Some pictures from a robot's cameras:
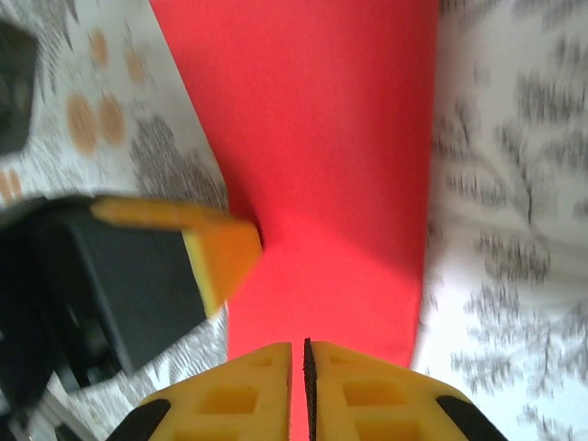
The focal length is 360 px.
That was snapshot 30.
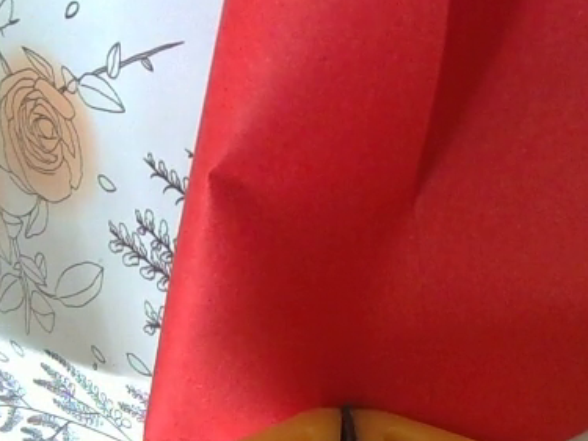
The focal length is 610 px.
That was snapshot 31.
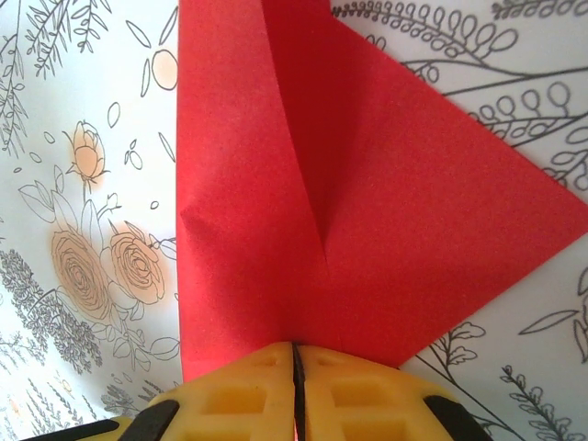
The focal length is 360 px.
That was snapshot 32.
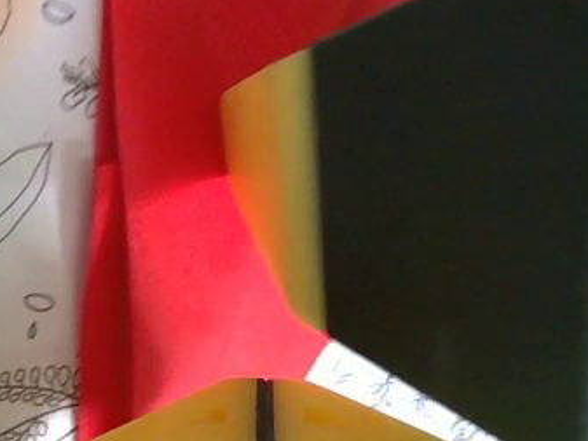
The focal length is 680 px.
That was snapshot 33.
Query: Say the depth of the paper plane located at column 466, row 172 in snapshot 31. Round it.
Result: I'd estimate 7 centimeters.
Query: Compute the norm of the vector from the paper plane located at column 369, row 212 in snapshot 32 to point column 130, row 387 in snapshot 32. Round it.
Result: It comes to 14 centimeters.
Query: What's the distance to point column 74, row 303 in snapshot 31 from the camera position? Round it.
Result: Point column 74, row 303 in snapshot 31 sits about 13 centimeters away.
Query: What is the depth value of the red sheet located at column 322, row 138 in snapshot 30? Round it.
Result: 12 centimeters or so.
